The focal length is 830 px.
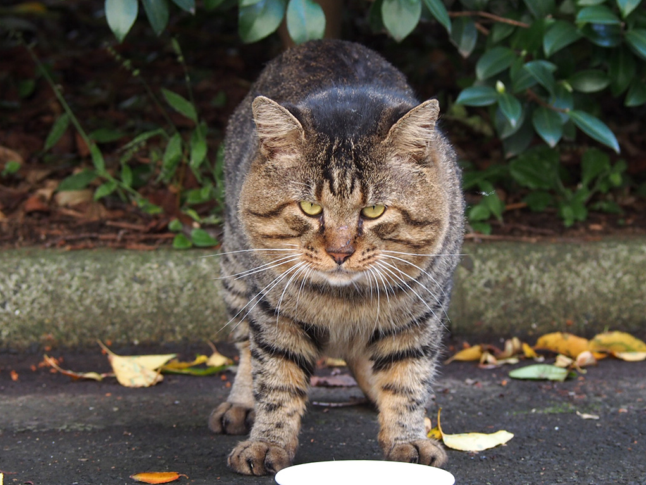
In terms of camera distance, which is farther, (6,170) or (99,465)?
(6,170)

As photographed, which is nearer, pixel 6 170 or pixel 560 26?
pixel 560 26

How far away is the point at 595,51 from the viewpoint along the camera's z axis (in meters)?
4.14

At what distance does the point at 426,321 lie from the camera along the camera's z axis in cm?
285

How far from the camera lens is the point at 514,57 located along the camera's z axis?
13.0 ft

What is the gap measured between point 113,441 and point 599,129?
2.55 m

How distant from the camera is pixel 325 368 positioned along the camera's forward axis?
13.5 feet

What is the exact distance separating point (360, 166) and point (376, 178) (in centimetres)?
7

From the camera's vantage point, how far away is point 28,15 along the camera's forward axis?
6898 mm

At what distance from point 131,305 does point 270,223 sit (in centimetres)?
163

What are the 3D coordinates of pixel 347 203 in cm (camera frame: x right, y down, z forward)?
(7, -12, 255)

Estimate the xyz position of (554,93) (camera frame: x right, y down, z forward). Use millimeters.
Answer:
(1114, -717, 3975)

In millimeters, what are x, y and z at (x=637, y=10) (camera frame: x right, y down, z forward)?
(1509, -1112, 3964)

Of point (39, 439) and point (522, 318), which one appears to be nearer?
point (39, 439)

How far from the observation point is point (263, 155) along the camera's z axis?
275 centimetres

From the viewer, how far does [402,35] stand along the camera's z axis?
3.55 metres

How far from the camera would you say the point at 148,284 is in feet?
13.4

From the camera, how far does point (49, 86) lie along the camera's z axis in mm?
5583

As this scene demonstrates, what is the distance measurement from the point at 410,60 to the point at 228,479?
411cm

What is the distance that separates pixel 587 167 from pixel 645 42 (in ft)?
3.47

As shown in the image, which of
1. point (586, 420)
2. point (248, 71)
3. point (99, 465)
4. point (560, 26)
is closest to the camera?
point (99, 465)

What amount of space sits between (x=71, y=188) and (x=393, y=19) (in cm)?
206

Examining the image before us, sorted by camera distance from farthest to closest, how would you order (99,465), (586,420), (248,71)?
(248,71) > (586,420) > (99,465)
